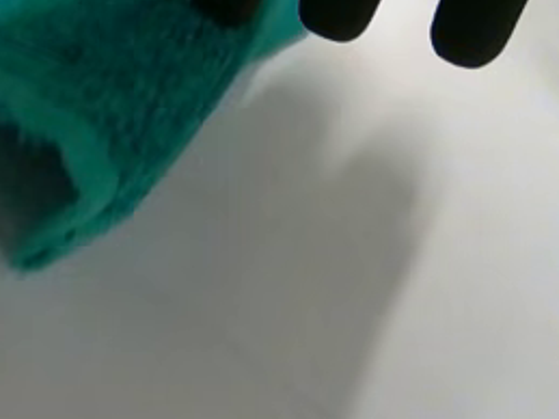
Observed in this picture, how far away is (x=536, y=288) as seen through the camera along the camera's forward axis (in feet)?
0.635

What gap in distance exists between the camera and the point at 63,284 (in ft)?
0.487

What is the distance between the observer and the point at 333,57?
213 mm

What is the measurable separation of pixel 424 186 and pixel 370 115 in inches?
0.84

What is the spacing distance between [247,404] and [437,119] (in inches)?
3.79

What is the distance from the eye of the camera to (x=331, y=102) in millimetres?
202

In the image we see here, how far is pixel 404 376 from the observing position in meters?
0.167

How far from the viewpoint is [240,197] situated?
6.86 inches

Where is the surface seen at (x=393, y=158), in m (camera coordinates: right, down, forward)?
(0.025, -0.012, 0.200)

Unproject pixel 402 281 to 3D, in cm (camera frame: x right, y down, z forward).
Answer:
(2.4, 1.5, 18.0)

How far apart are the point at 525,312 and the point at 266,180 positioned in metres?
0.061

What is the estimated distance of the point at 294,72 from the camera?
202mm

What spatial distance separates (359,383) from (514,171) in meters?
0.079

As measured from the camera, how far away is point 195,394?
14.8 cm

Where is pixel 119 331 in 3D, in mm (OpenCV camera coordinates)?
(-28, 22, 148)

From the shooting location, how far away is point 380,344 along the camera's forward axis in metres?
0.169

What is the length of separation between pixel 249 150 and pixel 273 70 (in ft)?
0.085

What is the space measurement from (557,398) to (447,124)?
7.1cm
